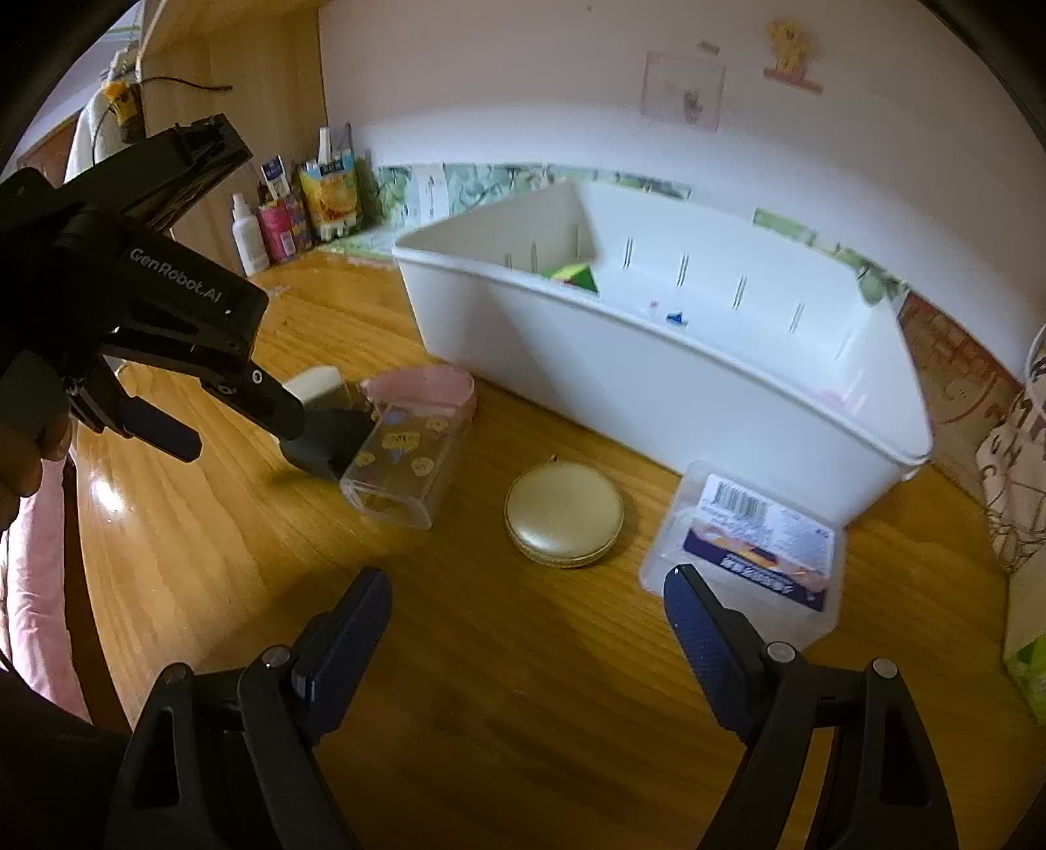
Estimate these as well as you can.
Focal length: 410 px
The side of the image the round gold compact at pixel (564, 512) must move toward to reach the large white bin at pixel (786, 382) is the right.
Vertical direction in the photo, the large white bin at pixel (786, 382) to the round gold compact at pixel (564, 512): down.
